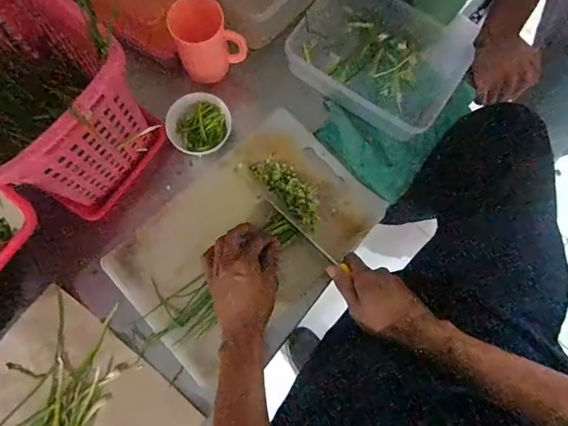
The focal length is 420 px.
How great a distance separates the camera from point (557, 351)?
48.4 centimetres

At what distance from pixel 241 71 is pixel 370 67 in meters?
0.204

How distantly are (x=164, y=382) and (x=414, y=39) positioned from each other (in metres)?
0.613

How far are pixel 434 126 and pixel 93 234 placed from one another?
0.522m

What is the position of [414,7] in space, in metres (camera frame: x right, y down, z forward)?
(0.198, -0.313, 0.618)

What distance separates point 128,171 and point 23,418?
34.5 centimetres

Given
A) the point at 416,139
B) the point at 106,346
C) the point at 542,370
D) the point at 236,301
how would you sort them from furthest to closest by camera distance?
the point at 416,139 → the point at 106,346 → the point at 236,301 → the point at 542,370

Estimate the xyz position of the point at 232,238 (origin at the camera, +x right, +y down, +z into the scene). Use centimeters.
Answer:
(-6.7, 3.2, 53.7)

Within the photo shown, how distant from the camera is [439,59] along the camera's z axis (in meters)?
0.627

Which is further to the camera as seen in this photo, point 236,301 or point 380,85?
point 380,85

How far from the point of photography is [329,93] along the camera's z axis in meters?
0.633

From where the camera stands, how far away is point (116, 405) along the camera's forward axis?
54.8cm

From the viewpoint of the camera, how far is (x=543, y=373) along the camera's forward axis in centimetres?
40.4

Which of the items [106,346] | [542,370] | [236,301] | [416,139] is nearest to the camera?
[542,370]

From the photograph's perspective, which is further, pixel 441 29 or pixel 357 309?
pixel 441 29

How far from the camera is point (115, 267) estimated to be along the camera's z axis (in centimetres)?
57.7

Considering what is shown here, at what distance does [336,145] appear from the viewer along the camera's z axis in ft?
2.054

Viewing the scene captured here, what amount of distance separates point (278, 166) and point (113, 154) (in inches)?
8.90

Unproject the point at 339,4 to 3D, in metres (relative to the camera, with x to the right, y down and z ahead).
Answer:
(0.087, -0.329, 0.641)

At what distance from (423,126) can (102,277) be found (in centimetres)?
51.6

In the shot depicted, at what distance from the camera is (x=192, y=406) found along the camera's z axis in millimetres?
551

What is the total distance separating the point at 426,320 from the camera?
1.574 ft

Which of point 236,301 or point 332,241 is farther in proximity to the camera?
point 332,241
